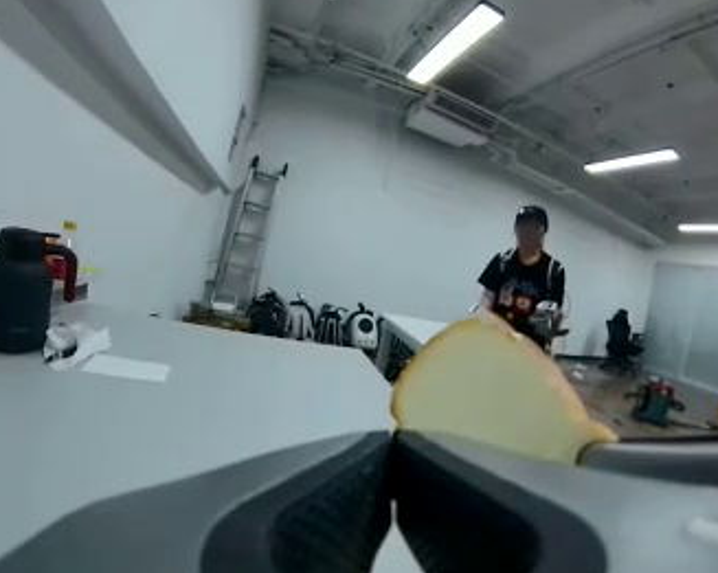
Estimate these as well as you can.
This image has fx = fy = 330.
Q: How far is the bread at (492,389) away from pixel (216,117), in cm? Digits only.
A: 228.0
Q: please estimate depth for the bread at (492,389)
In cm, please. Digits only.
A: 16.0
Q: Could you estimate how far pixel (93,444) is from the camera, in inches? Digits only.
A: 13.5
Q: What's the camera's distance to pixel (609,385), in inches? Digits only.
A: 150.1
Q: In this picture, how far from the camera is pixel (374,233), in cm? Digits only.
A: 391.4
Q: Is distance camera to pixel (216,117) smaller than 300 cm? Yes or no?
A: Yes
